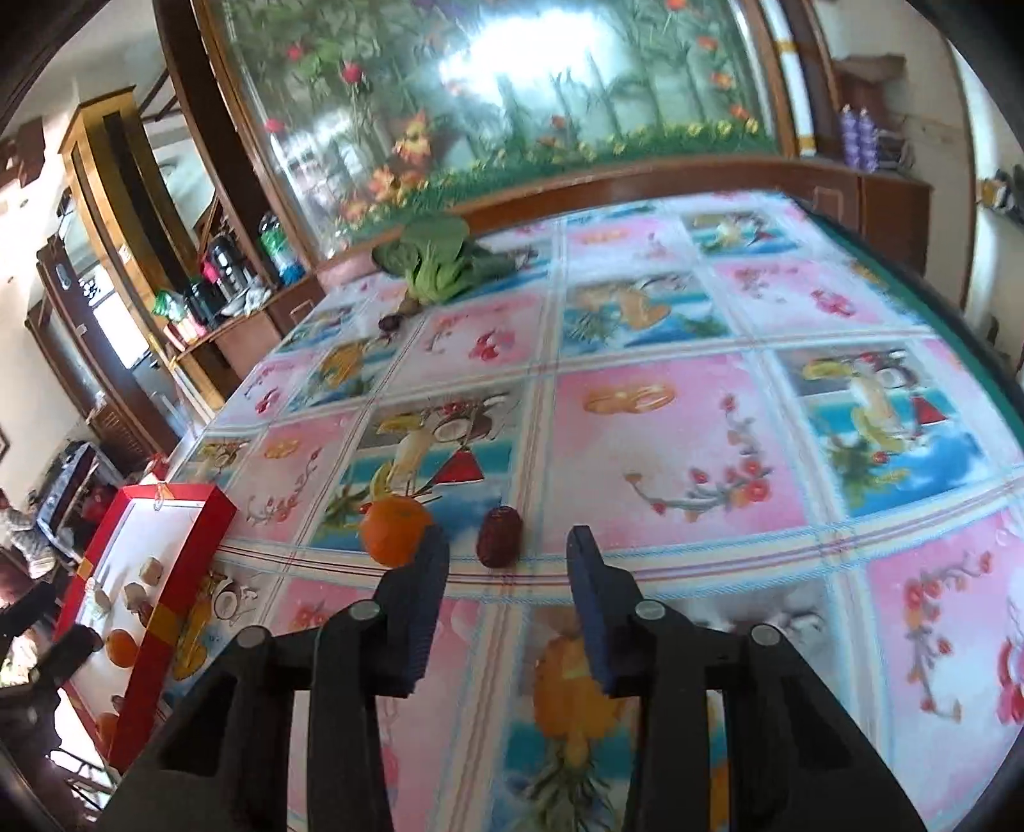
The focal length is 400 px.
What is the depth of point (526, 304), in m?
0.35
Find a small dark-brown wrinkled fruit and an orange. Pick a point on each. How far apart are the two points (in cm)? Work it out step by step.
Small dark-brown wrinkled fruit: at (499, 541), depth ≈ 16.4 cm
Orange: at (392, 527), depth ≈ 17.0 cm
Gap in the image plane ≈ 4.9 cm
Depth gap = 17.0 - 16.4 = 0.6 cm
Straight-line distance = sqrt(gap in the image plane^2 + depth gap^2) = sqrt(4.9^2 + 0.6^2) = 4.9 cm
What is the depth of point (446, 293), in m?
0.42
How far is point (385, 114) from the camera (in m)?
0.96
